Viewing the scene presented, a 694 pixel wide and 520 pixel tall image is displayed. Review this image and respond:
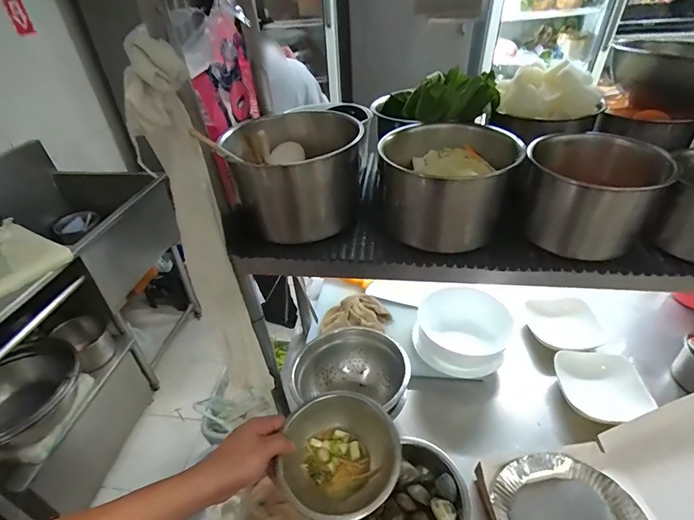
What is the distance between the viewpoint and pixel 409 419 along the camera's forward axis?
0.765m

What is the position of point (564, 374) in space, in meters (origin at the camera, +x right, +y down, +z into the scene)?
(0.430, 0.227, 0.767)

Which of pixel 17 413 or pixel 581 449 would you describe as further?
pixel 17 413

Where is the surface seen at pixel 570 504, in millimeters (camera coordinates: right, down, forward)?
(346, 380, 601)

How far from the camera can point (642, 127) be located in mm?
515

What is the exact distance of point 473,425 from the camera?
2.455ft

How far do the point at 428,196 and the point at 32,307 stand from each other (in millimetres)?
1188

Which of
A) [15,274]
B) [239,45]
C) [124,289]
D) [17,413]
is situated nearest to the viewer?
[239,45]

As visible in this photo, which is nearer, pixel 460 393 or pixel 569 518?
pixel 569 518

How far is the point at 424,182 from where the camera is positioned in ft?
1.407

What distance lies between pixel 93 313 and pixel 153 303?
692mm

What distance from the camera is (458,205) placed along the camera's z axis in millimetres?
420

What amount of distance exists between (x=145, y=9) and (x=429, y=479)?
2.431 feet

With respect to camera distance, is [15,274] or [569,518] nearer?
[569,518]

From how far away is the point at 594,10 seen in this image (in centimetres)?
176.7

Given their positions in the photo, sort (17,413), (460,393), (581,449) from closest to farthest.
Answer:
(581,449) → (460,393) → (17,413)

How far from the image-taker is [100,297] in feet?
4.563

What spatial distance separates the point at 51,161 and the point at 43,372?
80.5 centimetres

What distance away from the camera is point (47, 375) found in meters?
1.249

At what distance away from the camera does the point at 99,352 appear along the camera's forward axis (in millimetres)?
1370

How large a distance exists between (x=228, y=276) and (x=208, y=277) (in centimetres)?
2.4

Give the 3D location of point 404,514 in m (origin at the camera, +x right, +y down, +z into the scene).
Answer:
(0.083, 0.367, 0.557)

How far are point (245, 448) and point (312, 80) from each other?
1.439 m
